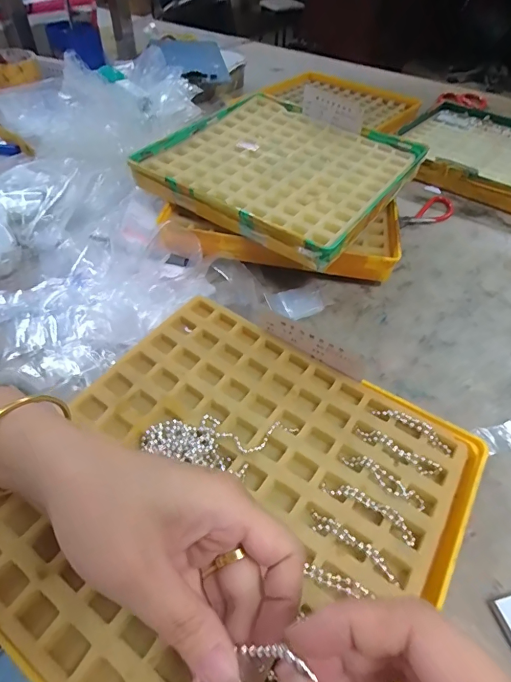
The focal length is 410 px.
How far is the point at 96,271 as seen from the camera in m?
0.441

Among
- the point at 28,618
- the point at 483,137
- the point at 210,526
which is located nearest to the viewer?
the point at 210,526

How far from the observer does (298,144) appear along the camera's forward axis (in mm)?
530

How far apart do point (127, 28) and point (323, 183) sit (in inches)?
28.86

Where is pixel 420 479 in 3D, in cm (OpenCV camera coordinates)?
(11.2, 9.4, 27.7)

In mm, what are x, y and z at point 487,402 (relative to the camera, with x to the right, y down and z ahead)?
(210, 55, 369)

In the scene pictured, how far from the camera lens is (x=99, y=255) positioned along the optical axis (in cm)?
44.9

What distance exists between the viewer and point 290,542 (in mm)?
174

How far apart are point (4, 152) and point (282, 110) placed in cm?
46.0

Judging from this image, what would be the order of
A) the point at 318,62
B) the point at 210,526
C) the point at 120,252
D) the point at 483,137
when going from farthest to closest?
the point at 318,62 → the point at 483,137 → the point at 120,252 → the point at 210,526

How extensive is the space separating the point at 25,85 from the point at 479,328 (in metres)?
0.749

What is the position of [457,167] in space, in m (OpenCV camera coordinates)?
(0.294, -0.252, 0.593)

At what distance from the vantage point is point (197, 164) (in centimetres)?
49.4

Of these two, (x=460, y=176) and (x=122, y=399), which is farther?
(x=460, y=176)

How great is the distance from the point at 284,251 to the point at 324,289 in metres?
0.074

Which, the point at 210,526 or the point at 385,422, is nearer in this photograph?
the point at 210,526

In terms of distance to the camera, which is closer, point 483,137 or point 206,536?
point 206,536

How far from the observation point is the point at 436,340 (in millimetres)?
419

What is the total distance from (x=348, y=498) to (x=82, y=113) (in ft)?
1.859

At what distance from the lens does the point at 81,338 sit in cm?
38.4

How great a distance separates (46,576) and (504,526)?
1.003 ft

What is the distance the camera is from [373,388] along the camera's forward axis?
0.330 meters

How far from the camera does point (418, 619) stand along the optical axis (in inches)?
4.75
